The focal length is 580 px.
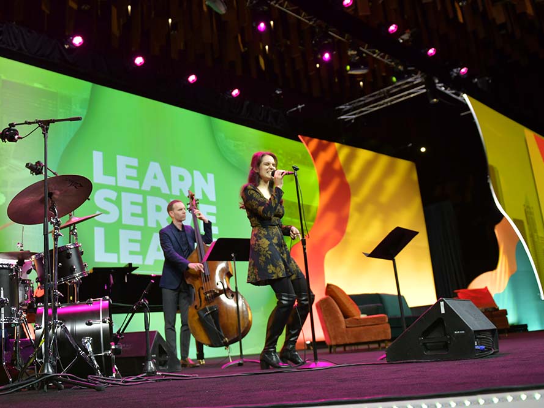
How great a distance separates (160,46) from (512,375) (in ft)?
21.8

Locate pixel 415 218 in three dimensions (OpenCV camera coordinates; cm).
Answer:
(283, 29, 1159)

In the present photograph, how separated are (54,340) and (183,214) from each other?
2.91 meters

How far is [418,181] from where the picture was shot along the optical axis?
1204 centimetres

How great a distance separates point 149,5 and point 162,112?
1676 millimetres

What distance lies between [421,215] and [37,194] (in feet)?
31.0

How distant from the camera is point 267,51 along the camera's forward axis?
797cm

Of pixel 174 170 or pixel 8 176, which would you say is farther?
pixel 174 170

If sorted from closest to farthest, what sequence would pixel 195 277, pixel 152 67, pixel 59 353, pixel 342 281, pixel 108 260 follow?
pixel 59 353
pixel 195 277
pixel 108 260
pixel 152 67
pixel 342 281

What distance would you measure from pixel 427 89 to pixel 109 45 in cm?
508

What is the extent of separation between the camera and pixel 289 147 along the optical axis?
31.1 ft

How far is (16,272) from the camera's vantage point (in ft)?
10.9

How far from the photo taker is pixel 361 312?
9133mm

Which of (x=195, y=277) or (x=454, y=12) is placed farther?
(x=454, y=12)

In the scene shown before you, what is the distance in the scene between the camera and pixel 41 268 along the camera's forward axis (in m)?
3.98

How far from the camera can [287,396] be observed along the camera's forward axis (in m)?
2.08

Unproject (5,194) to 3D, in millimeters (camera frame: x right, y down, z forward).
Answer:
(-2883, -103, 6069)

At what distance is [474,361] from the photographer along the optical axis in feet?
10.6

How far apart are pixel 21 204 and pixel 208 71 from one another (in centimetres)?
562

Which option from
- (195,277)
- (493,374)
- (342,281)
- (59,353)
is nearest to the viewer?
(493,374)

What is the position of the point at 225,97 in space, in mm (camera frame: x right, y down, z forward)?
(-729, -1679, 9012)

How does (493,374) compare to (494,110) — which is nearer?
(493,374)

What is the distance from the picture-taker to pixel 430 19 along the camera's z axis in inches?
277
